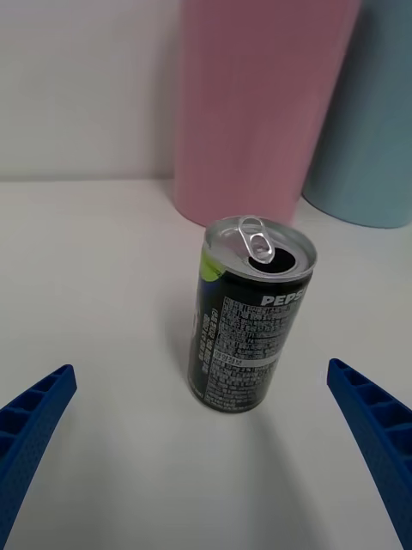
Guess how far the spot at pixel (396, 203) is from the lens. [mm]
Looks like 396 millimetres.

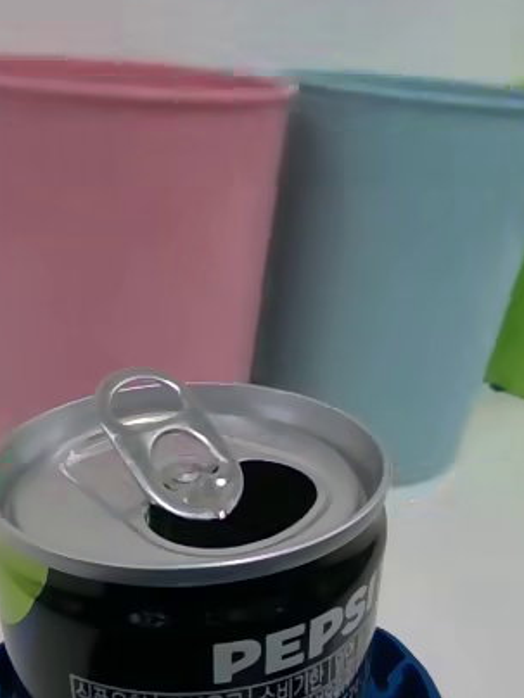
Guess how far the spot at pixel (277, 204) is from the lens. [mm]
Looks like 394 millimetres.

